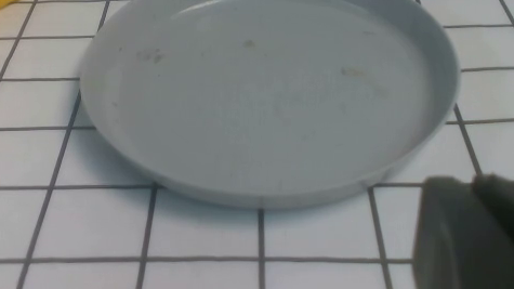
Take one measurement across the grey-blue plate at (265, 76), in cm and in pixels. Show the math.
Actual size ≈ 18.3 cm
Opposite edges: (79, 85), (458, 85)
Size in pixels = 458 - 79 = 379 px
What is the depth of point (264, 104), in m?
0.333
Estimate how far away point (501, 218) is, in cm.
9.8
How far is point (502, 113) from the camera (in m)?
0.321
